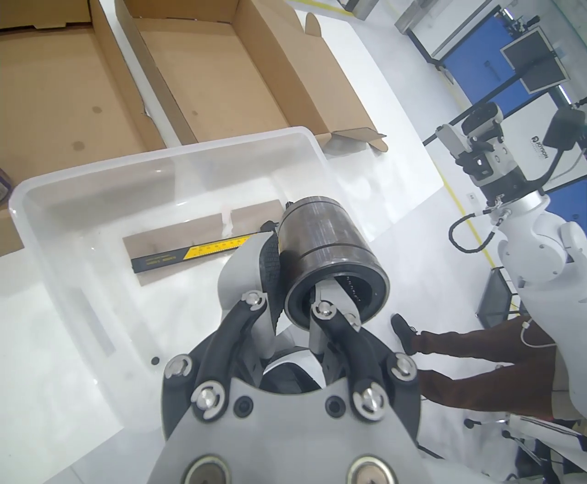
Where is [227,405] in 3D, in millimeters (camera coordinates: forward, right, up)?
(60, -17, -43)

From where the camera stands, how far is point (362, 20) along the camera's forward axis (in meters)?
2.581

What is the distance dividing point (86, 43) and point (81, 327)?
15.18 inches

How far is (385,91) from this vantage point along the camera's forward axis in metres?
0.630

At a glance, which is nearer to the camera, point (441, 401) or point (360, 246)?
point (360, 246)

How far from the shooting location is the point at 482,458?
142.6 centimetres

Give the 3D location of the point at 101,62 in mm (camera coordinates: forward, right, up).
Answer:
(269, -257, 257)

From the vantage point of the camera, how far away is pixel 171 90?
0.311 meters

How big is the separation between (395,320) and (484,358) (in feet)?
1.548

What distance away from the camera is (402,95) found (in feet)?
8.069

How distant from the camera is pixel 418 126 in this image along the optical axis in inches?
95.25

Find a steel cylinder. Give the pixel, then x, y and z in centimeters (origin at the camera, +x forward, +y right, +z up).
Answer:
(328, 238), at (11.6, 2.1, 0.7)

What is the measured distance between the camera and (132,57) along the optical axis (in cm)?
29.3

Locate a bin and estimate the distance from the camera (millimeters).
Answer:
(136, 161), 178 millimeters

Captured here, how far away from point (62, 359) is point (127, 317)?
65mm

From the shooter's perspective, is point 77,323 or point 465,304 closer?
point 77,323

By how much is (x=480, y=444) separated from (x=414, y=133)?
225.3cm

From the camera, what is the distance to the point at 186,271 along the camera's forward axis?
0.265m

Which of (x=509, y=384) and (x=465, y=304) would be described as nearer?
(x=509, y=384)
